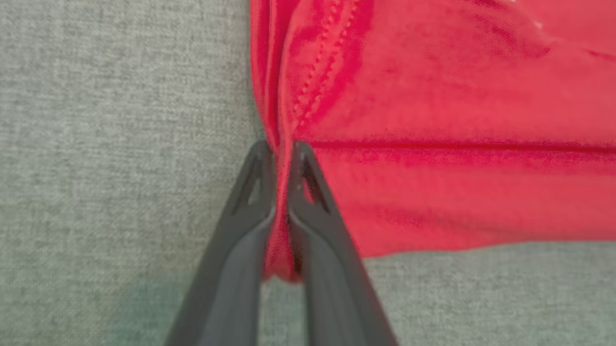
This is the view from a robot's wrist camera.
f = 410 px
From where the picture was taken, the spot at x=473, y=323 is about 121 millimetres away.
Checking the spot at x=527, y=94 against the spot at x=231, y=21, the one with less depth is the spot at x=231, y=21.
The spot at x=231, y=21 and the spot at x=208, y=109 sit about 27 millimetres from each other.
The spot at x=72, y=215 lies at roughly 91 millimetres from the camera.
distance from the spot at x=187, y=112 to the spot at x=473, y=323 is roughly 98 millimetres
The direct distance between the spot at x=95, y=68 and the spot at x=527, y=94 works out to 126 millimetres.
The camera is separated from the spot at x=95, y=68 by 95 millimetres.
